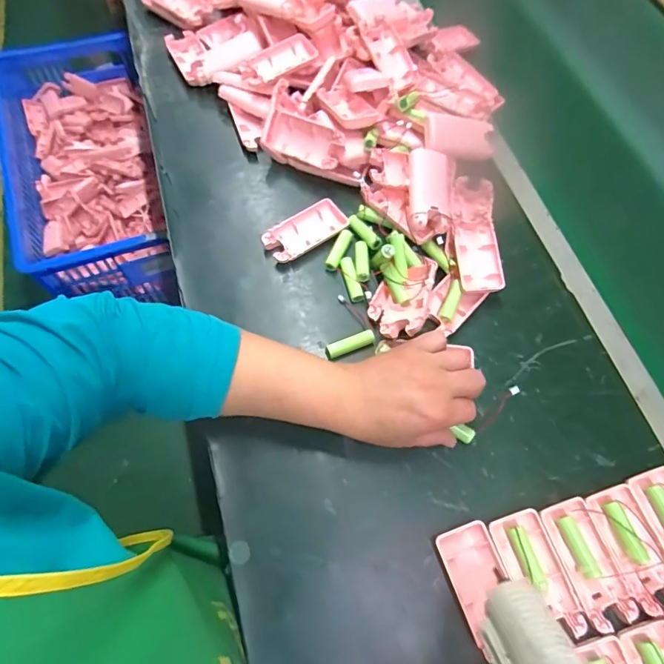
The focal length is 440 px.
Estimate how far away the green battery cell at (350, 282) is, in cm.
46.8
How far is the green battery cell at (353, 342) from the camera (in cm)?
44.1
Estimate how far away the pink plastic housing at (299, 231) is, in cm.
49.0
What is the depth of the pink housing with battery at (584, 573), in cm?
37.2
